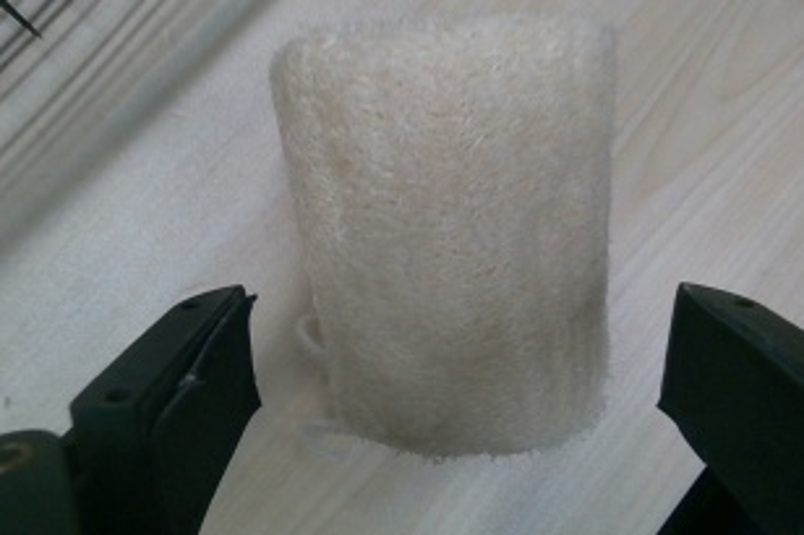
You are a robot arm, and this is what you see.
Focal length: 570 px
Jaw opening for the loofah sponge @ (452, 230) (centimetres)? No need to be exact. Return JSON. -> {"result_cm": 6}
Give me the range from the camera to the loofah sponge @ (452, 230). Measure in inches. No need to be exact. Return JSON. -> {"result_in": 4}
